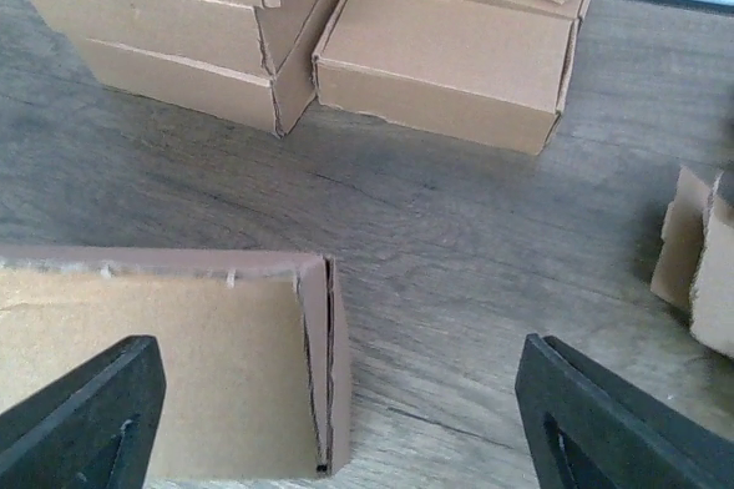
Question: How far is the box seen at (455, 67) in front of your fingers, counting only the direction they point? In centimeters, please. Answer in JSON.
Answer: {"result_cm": 28.5}

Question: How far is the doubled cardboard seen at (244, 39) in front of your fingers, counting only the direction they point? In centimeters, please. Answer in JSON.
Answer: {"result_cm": 25.3}

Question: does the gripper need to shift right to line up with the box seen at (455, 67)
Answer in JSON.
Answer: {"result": true}

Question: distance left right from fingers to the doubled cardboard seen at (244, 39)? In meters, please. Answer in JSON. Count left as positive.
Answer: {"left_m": 0.062}

